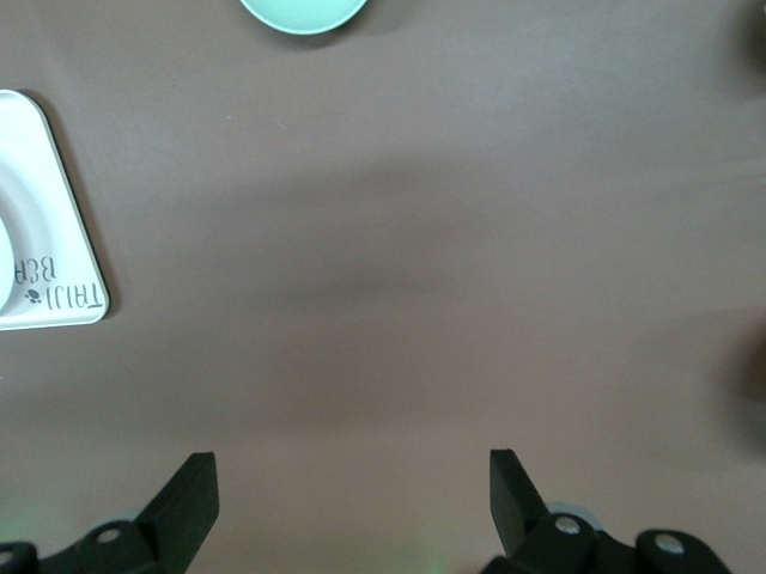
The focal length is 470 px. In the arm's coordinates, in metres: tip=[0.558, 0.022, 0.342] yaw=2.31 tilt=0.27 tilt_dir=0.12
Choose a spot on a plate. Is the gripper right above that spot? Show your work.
Plate: pixel (323, 20)
Spot straight below the gripper: (423, 238)
Gap right in the image ≈ -0.090 m
Gap up in the image ≈ 0.203 m
Image right, in the arm's axes = (cos(yaw), sin(yaw)) = (cos(2.31), sin(2.31)) = (-0.674, 0.739)
Image up, in the arm's axes = (-sin(yaw), cos(yaw)) = (-0.739, -0.674)
Move = gap right × image right + gap up × image up = -0.090 × (-0.674, 0.739) + 0.203 × (-0.739, -0.674) = (-0.089, -0.203) m
Target = tip + move = (0.558, 0.022) + (-0.089, -0.203) = (0.469, -0.181) m
Distance to move = √((-0.089)² + (-0.203)²) = 0.222 m
Lined up (within 0.02 m)? 0.222 ≥ 0.02, so no
